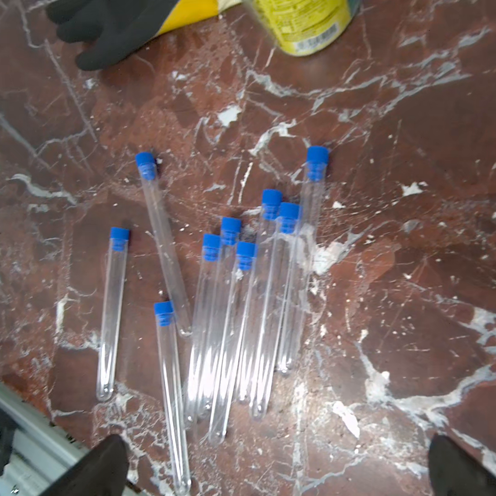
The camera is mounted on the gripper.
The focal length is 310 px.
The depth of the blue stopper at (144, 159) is 0.27 meters.
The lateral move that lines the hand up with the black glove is 0.14 meters left.
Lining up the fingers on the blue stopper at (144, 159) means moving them 0.12 meters left and 0.05 meters up.
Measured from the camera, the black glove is 0.26 meters away.
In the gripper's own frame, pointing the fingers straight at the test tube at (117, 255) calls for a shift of 0.16 meters left and 0.03 meters down.
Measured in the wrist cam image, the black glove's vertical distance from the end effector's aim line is 0.15 meters up.
